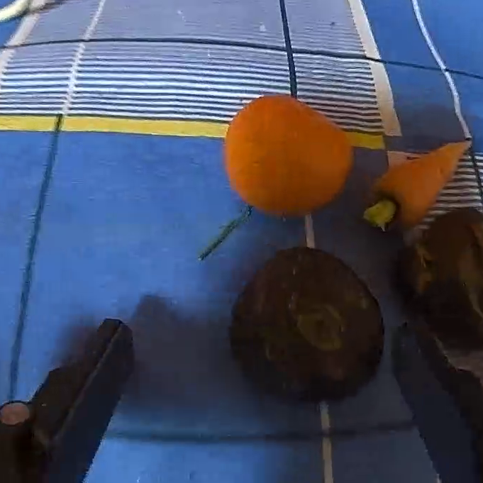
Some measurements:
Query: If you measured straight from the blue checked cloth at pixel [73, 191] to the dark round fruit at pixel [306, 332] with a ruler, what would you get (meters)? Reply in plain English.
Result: The real-world distance between the blue checked cloth at pixel [73, 191] and the dark round fruit at pixel [306, 332] is approximately 0.094 m.
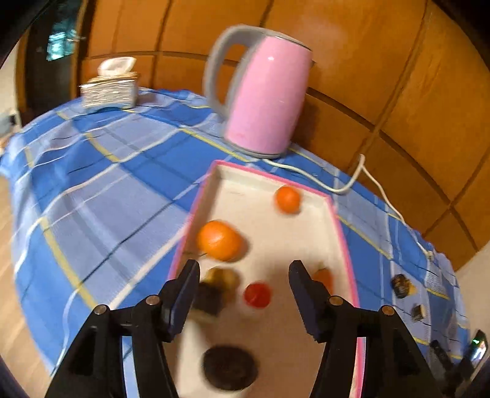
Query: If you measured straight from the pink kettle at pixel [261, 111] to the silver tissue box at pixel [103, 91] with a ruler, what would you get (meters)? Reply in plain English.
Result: The real-world distance between the pink kettle at pixel [261, 111] and the silver tissue box at pixel [103, 91] is approximately 0.448 m.
